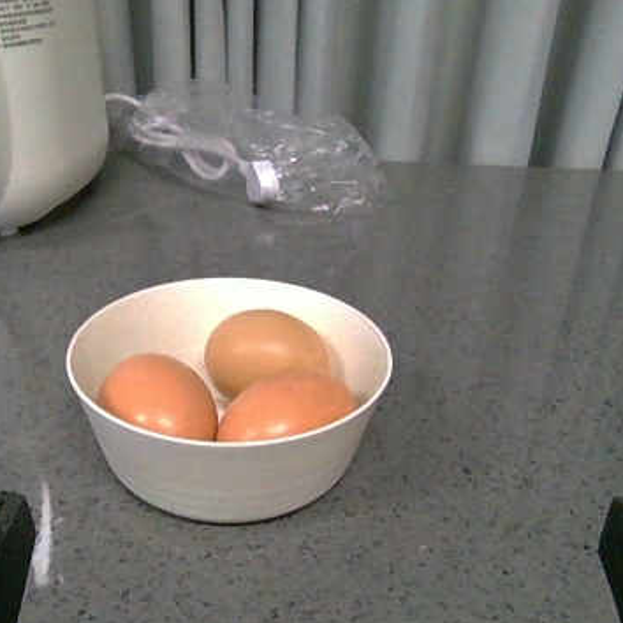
end effector lateral offset to the white bowl seen at (205, 481):
left by 0.022 m
approach-axis distance from fingertips to the white bowl seen at (205, 481):
0.099 m
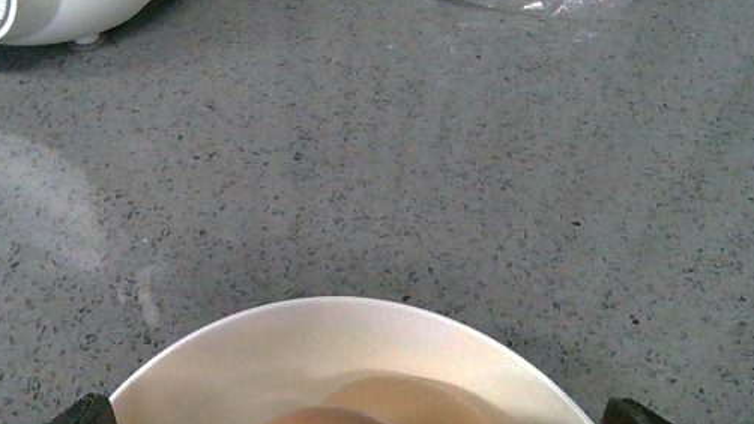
end effector lateral offset to the white bowl seen at (260, 363):
left by 0.017 m
approach-axis distance from fingertips to the white bowl seen at (260, 363):
0.038 m
